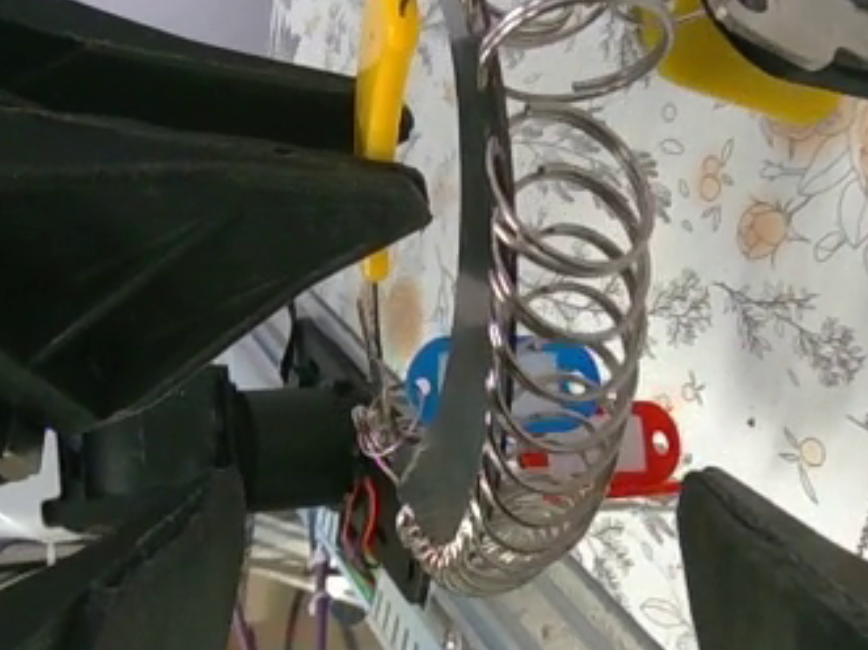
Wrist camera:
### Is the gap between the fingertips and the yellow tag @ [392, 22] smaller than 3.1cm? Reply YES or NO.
NO

